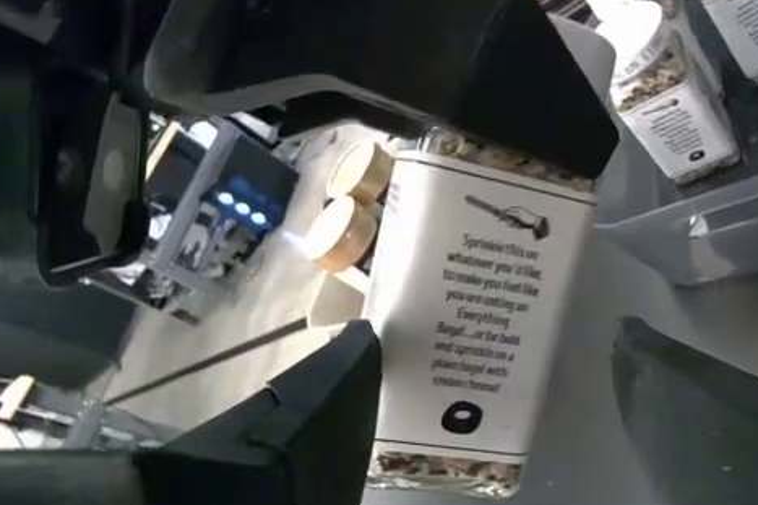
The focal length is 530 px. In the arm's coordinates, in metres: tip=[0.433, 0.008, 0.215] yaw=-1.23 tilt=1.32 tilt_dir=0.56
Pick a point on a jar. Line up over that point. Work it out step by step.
Jar: pixel (466, 348)
Spot straight below the gripper: (494, 346)
Error right in the image ≈ -0.006 m
Error up in the image ≈ 0.002 m
Image right, in the arm's axes = (cos(yaw), sin(yaw)) = (cos(-1.23), sin(-1.23)) = (0.334, -0.942)
Image up, in the arm's axes = (-sin(yaw), cos(yaw)) = (0.942, 0.334)
Move = error right * image right + error up * image up = -0.006 * (0.334, -0.942) + 0.002 * (0.942, 0.334) = (0.000, 0.006) m
Goal = tip + move = (0.433, 0.008) + (0.000, 0.006) = (0.433, 0.014) m
Distance to move = sqrt(0.000^2 + 0.006^2) = 0.006 m
Lined up before the move (within 0.02 m)? 0.006 < 0.02, so yes
